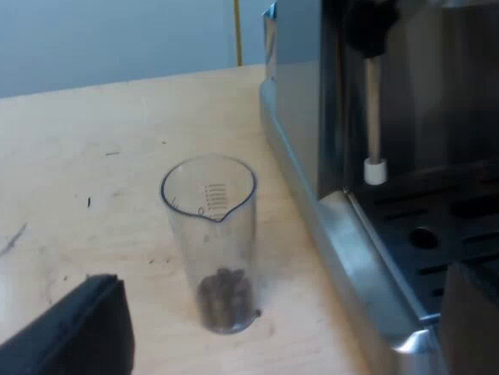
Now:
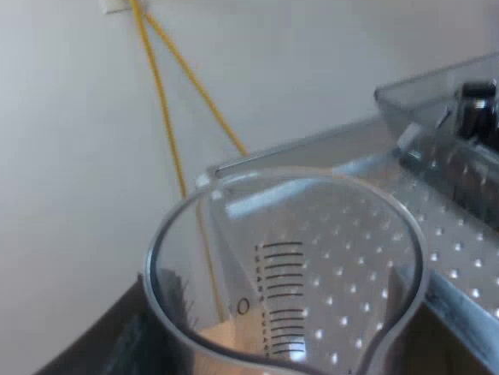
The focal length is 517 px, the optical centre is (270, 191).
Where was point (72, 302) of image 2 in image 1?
[95, 73]
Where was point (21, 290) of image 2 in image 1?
[42, 43]
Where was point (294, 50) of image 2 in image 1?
out of view
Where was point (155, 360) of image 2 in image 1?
on the gripper
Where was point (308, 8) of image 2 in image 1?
out of view
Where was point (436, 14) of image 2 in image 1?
out of view
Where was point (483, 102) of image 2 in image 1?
out of view
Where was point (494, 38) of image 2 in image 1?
out of view
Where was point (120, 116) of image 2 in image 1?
out of view
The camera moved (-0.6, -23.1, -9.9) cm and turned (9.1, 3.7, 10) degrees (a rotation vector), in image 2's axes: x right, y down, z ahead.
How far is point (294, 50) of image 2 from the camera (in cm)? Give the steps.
In image 1: out of view, so can't triangulate
Depth ≈ 114.5 cm
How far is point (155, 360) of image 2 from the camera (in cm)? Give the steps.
In image 1: it moves with the camera, so can't triangulate
Depth ≈ 9.8 cm
